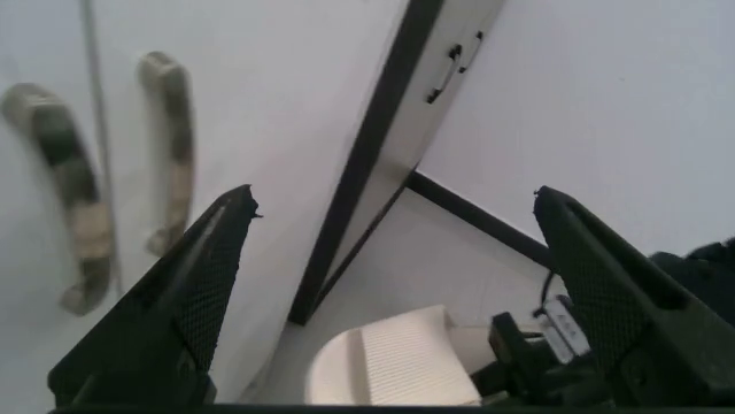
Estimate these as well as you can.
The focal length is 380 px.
For this image, determine the depth of the surface at (510, 113). I need it in centimeters. Just the number. 106.5
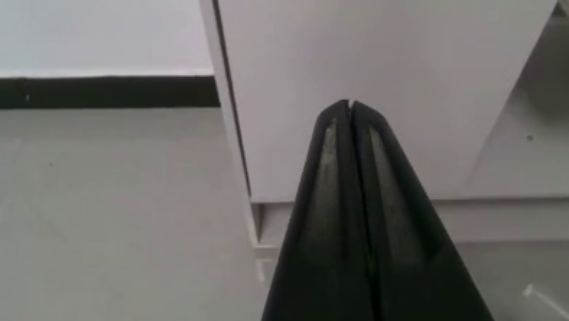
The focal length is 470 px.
For this image, determine the depth of the surface at (246, 308). I need it in centimeters. Just the number. 52.9
